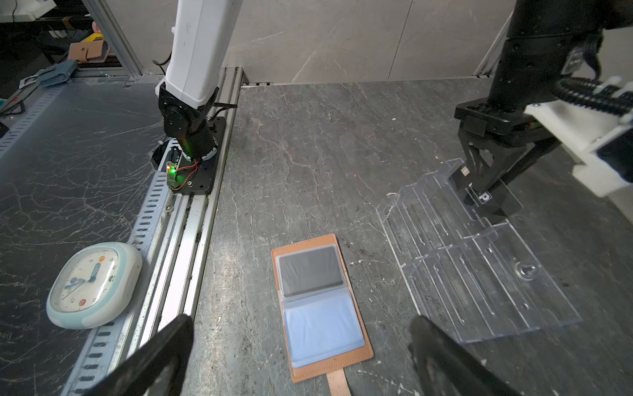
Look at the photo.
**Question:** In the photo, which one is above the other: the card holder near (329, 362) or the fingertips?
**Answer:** the fingertips

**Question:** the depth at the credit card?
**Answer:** 0.283 m

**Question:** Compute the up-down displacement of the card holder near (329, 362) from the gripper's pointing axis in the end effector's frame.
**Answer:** down: 0.203 m

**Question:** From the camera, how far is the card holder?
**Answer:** 0.271 m

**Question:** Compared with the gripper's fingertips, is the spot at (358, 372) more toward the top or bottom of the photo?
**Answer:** bottom

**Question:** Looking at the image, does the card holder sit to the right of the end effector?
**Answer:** yes

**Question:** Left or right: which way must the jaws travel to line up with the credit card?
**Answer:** right

